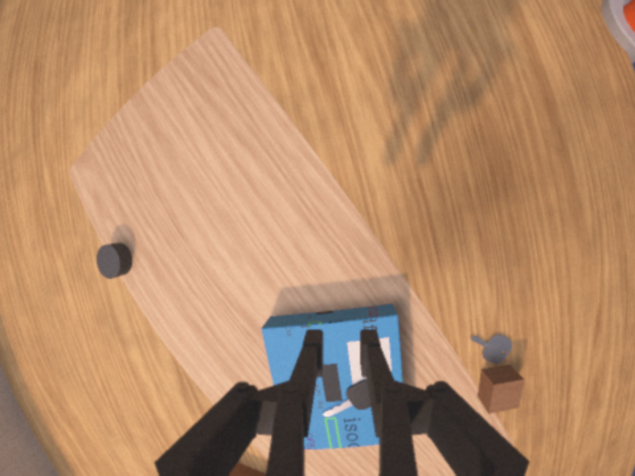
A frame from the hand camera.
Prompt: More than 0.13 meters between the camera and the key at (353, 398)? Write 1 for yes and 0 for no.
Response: 1

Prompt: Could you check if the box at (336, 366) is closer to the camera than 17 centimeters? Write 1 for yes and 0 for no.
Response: 0

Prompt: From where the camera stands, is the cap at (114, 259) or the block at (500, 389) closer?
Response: the block

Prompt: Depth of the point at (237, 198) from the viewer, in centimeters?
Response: 27 centimeters

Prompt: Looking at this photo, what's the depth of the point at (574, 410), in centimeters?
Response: 25 centimeters

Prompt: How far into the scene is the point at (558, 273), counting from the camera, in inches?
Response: 10 inches

